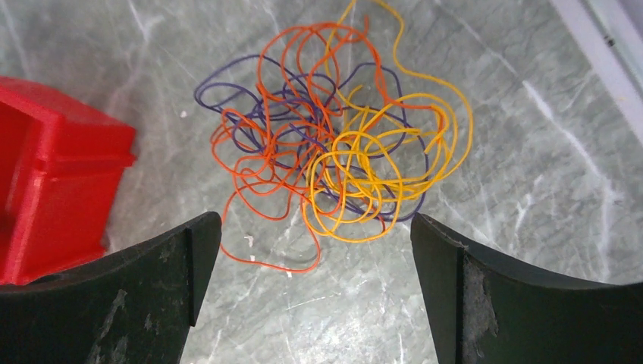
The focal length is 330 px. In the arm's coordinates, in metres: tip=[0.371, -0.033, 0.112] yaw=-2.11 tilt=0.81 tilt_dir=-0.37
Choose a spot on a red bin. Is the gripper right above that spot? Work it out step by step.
Red bin: at (53, 174)
Going straight down, the gripper lands at: (342, 196)
Offset right in the image ~ -0.176 m
Offset up in the image ~ 0.018 m
Image right, in the arm's axes = (cos(yaw), sin(yaw)) = (cos(-2.11), sin(-2.11)) = (-0.513, -0.858)
Image up, in the arm's axes = (-sin(yaw), cos(yaw)) = (0.858, -0.513)
Move = offset right * image right + offset up * image up = -0.176 * (-0.513, -0.858) + 0.018 * (0.858, -0.513) = (0.106, 0.142) m
New position = tip + move = (0.371, -0.033) + (0.106, 0.142) = (0.477, 0.109) m
Length of the move = sqrt(0.106**2 + 0.142**2) = 0.177 m
Lined up (within 0.02 m)? 0.177 >= 0.02, so no
